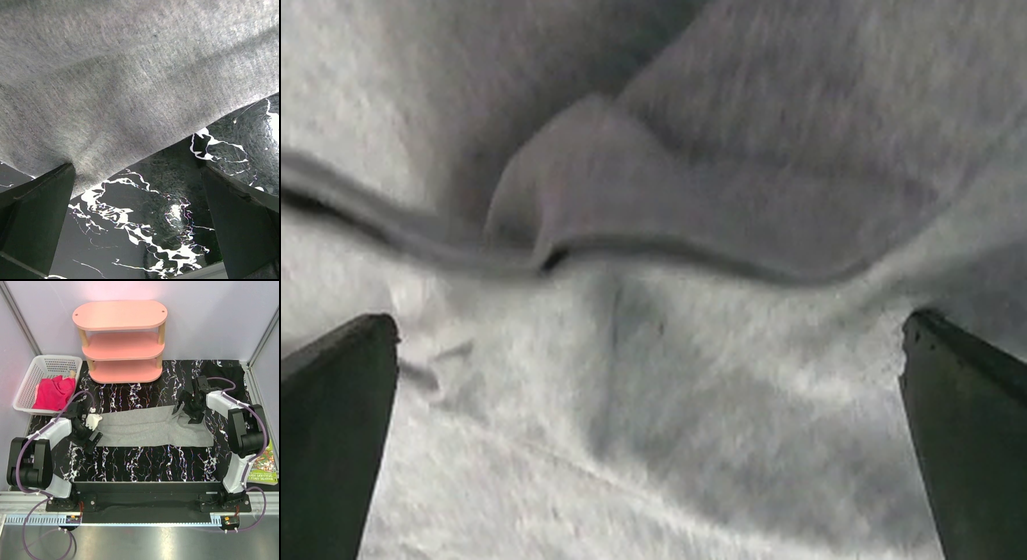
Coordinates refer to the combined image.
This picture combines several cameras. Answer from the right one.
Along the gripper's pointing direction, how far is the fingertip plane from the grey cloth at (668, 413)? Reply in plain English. Looking down the gripper's axis, the fingertips are behind the grey cloth at (668, 413) by 9 millimetres.
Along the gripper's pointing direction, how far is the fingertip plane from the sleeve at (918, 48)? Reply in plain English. Looking down the gripper's axis, the fingertips are behind the sleeve at (918, 48) by 22 millimetres.
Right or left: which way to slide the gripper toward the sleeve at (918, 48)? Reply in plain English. Compared with the jaws, the sleeve at (918, 48) is off to the right.
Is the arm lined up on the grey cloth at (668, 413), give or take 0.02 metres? no
